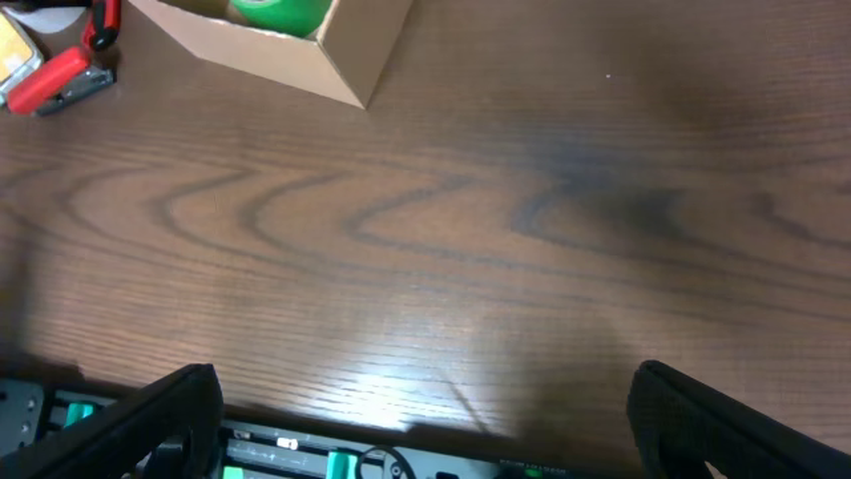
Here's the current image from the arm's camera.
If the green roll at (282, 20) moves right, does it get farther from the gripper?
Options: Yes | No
No
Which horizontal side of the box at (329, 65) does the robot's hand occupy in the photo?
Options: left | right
right
